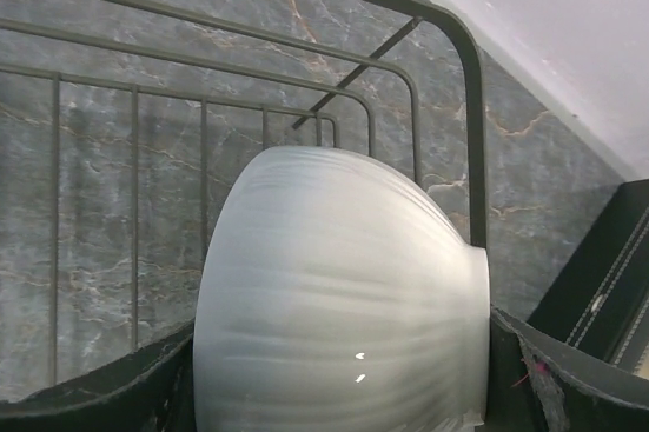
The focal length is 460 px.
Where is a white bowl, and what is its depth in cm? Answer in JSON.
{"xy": [339, 298], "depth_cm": 10.0}
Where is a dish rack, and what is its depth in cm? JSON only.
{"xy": [472, 134], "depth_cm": 19.0}
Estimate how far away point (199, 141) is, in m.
0.24
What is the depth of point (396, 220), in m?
0.11
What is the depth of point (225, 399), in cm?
9.5
